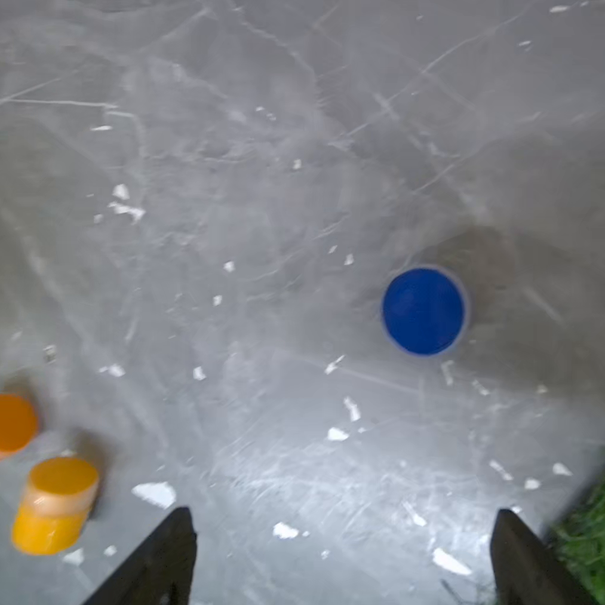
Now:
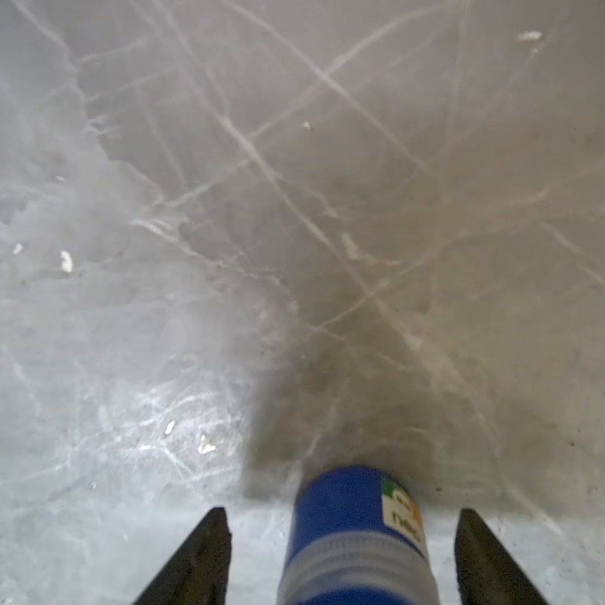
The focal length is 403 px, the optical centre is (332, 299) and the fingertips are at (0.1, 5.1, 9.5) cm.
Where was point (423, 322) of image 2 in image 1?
[471, 186]
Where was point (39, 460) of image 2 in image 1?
[266, 267]
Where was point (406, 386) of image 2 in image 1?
[461, 224]
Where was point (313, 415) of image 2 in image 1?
[408, 242]
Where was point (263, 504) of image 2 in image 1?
[376, 298]
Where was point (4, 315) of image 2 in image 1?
[265, 191]
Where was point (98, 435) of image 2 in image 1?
[297, 253]
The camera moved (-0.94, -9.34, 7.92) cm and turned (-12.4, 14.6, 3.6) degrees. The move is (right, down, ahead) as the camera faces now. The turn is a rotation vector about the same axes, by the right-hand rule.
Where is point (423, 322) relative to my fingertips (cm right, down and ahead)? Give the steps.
In image 1: (471, 186)
Lens distortion: small
Corrected for the turn = (471, 186) rotated by (12.4, -14.6, -3.6) degrees = (360, 87)
Shift in y = 87 - 322 = -235 px
Pixels from centre = 87 - 299 = -212 px
Depth = (focal length * move down - pixels from centre * move ahead) / shift = (403 * (-9.34) - (-212) * 7.92) / (-235) = (-3764.02 - (-1679.04)) / (-235) = -2084.98 / (-235) = 8.9 cm
Right of the camera = (x - centre x) * depth / focal length = (423 - 332) * 8.9 / 403 = 2.0 cm
Down from the camera = (y - centre y) * depth / focal length = (322 - 299) * 8.9 / 403 = 0.5 cm
From the fingertips = (right, down, depth) - fingertips = (2.0, 0.5, 8.9) - (0.1, 5.1, 9.5) = (1.9, -4.6, -0.6) cm
Is that point where the fingertips would close? no
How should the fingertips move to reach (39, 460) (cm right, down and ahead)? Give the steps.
In image 1: (266, 267)
Lens distortion: small
Corrected for the turn = (266, 267) rotated by (12.4, -14.6, -3.6) degrees = (142, 178)
Shift in y = 178 - 460 = -282 px
Pixels from centre = 178 - 299 = -121 px
Depth = (focal length * move down - pixels from centre * move ahead) / shift = (403 * (-9.34) - (-121) * 7.92) / (-282) = (-3764.02 - (-958.32)) / (-282) = -2805.7 / (-282) = 9.9 cm
Right of the camera ~ -7.2 cm
Down from the camera ~ 3.7 cm
From the fingertips = (right, down, depth) - fingertips = (-7.2, 3.7, 9.9) - (0.1, 5.1, 9.5) = (-7.3, -1.4, 0.4) cm
Is that point where the fingertips would close? no
